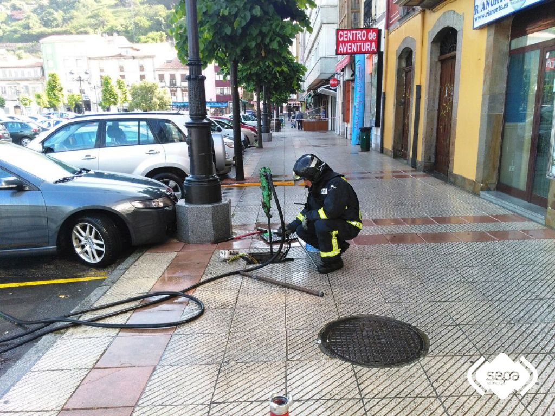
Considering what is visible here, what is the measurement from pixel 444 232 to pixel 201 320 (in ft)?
12.7

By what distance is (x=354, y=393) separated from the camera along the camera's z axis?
9.02 feet

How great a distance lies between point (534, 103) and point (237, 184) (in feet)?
21.9

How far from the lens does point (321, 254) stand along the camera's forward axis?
4.76 m

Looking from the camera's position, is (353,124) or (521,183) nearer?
(521,183)

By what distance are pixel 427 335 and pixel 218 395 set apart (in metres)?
1.70

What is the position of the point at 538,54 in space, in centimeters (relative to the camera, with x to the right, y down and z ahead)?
(421, -248, 700)

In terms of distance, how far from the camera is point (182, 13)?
27.1ft

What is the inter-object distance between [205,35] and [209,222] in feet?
15.8

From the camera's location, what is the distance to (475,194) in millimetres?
8523

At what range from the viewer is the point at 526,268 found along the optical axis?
15.4ft

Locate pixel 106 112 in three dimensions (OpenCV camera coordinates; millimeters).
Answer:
(-3474, -1933, 8812)

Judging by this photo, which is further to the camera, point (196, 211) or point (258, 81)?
point (258, 81)

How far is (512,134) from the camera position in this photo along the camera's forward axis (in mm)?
7789

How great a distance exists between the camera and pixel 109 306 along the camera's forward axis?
4.16 m

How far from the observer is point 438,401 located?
2627 millimetres

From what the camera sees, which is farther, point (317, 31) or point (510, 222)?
point (317, 31)

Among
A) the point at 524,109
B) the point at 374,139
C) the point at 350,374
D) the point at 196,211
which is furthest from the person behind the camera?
the point at 374,139

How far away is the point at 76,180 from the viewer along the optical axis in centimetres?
569

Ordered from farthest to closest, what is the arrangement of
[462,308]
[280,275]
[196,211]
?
[196,211]
[280,275]
[462,308]

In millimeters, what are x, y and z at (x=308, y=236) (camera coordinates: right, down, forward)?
(358, 333, 4977)

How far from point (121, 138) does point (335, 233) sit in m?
5.49

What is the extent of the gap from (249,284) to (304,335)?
4.03 feet
